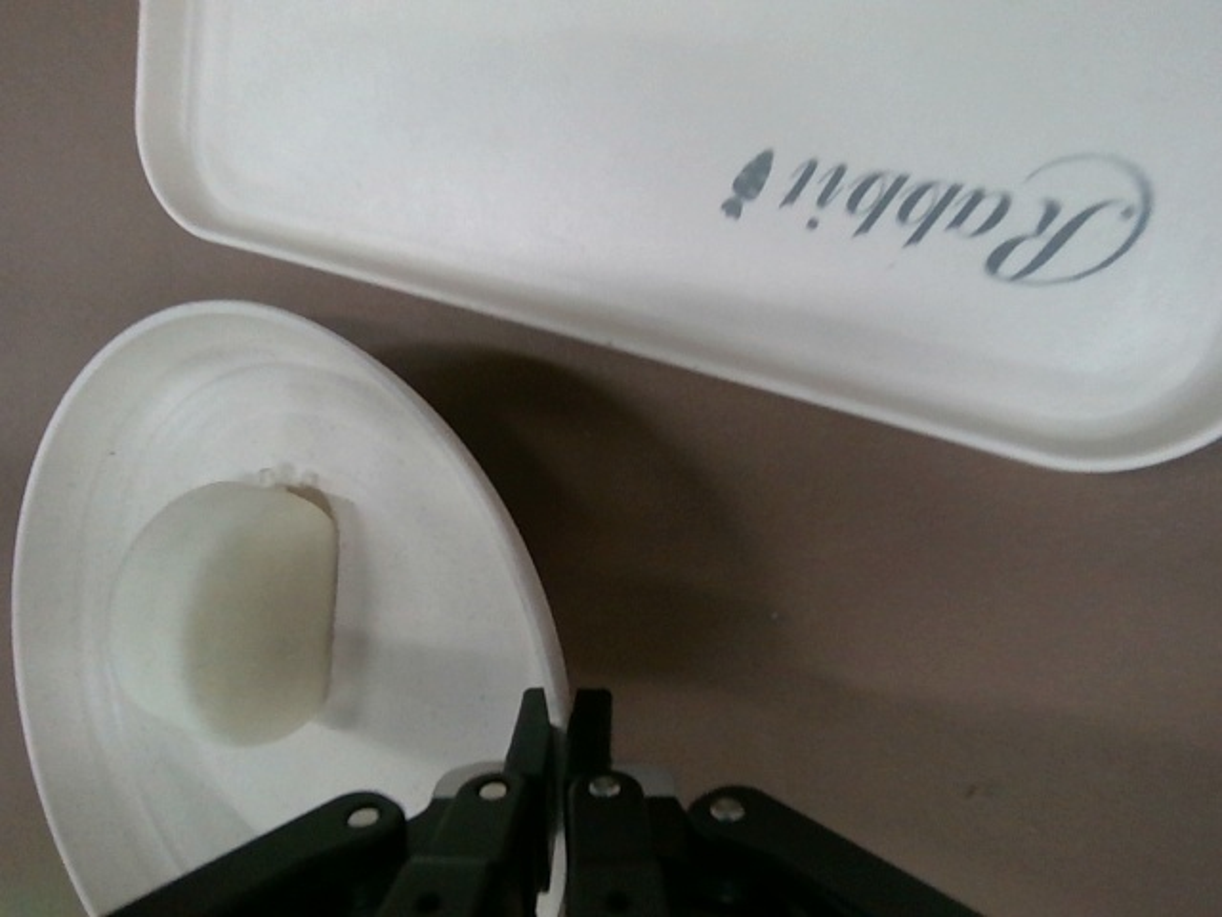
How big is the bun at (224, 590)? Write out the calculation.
Physical span ≈ 6.3 cm
Endpoints: (215, 742), (232, 481)
Span in pixels = √((232 - 215)² + (742 - 481)²) = 262 px
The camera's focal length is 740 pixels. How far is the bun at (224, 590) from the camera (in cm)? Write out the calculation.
Distance from the camera = focal length × physical span / span in pixels = 740 × 6.3 / 262 = 17.8 cm
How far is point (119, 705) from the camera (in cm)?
22.4
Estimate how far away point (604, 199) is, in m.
0.190
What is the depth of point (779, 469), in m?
0.188
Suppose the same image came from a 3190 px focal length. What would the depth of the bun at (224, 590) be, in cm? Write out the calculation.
Distance from the camera = focal length × physical span / span in pixels = 3190 × 6.3 / 262 = 76.7 cm
